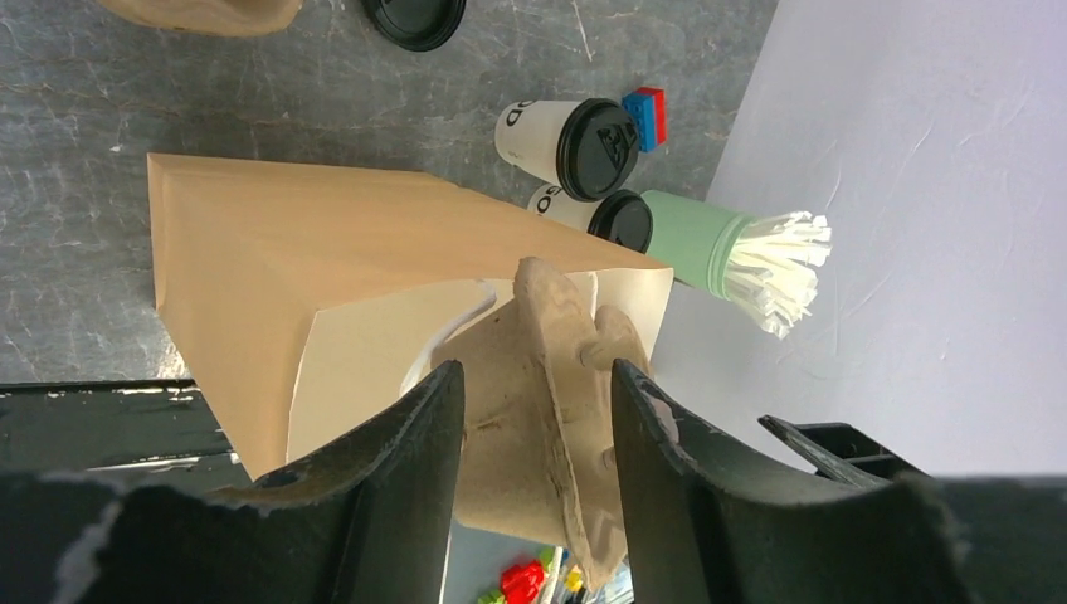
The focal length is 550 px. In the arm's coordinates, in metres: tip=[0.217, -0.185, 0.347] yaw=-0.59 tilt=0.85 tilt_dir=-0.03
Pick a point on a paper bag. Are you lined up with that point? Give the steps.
Paper bag: pixel (324, 263)
Spot straight below the gripper: (381, 281)
Offset right in the picture ≈ -0.010 m
Offset up in the picture ≈ 0.003 m
Picture right, in the arm's axes = (cos(yaw), sin(yaw)) = (cos(-0.59), sin(-0.59)) = (0.831, -0.556)
Picture up, in the arm's axes = (-sin(yaw), cos(yaw)) = (0.556, 0.831)
Move = offset right · picture right + offset up · picture up = -0.010 · (0.831, -0.556) + 0.003 · (0.556, 0.831) = (-0.007, 0.008) m
Target = tip + move = (0.217, -0.185) + (-0.007, 0.008) = (0.210, -0.177) m
Length of the move = √((-0.007)² + 0.008²) = 0.011 m
Lined up (within 0.02 m)? 0.011 < 0.02, so yes
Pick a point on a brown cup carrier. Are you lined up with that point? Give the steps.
Brown cup carrier: pixel (535, 352)
Spot straight below the gripper: (381, 281)
Offset right in the picture ≈ 0.011 m
Offset up in the picture ≈ -0.004 m
Picture right, in the arm's axes = (cos(yaw), sin(yaw)) = (cos(-0.59), sin(-0.59)) = (0.831, -0.556)
Picture up, in the arm's axes = (-sin(yaw), cos(yaw)) = (0.556, 0.831)
Move = offset right · picture right + offset up · picture up = 0.011 · (0.831, -0.556) + (-0.004) · (0.556, 0.831) = (0.007, -0.009) m
Target = tip + move = (0.217, -0.185) + (0.007, -0.009) = (0.224, -0.194) m
Length of the move = √(0.007² + (-0.009)²) = 0.011 m
Lined up (within 0.02 m)? 0.011 < 0.02, so yes
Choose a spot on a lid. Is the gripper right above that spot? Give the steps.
Lid: pixel (598, 150)
Spot straight below the gripper: (381, 281)
Offset right in the picture ≈ 0.282 m
Offset up in the picture ≈ -0.011 m, after correcting for the viewing angle (in raw pixels, the point is above the landing spot)
Picture right, in the arm's axes = (cos(yaw), sin(yaw)) = (cos(-0.59), sin(-0.59)) = (0.831, -0.556)
Picture up, in the arm's axes = (-sin(yaw), cos(yaw)) = (0.556, 0.831)
Move = offset right · picture right + offset up · picture up = 0.282 · (0.831, -0.556) + (-0.011) · (0.556, 0.831) = (0.228, -0.166) m
Target = tip + move = (0.217, -0.185) + (0.228, -0.166) = (0.445, -0.351) m
Length of the move = √(0.228² + (-0.166)²) = 0.282 m
Lined up (within 0.02 m)? 0.282 ≥ 0.02, so no
